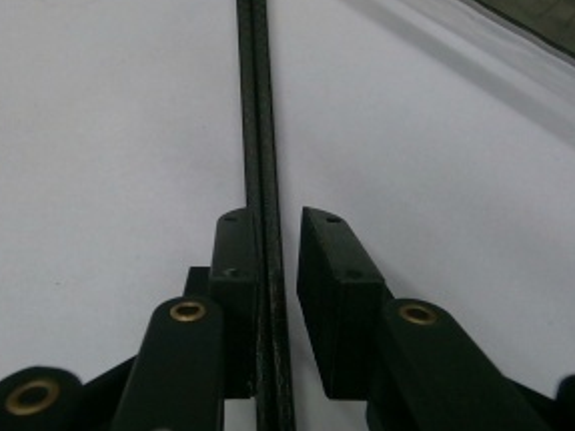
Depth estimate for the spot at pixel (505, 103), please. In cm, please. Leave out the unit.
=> 16
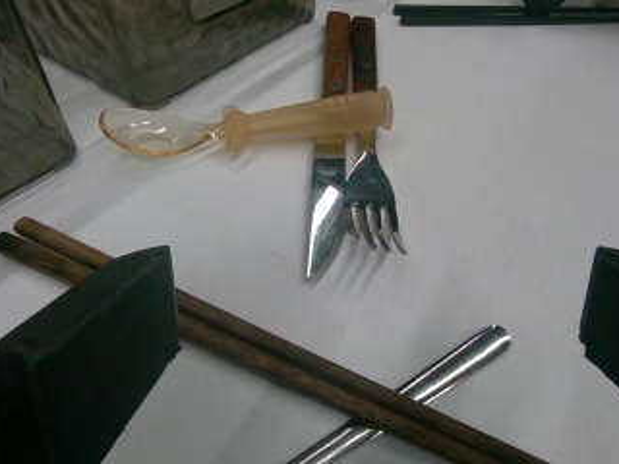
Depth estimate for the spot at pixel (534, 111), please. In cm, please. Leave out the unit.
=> 24
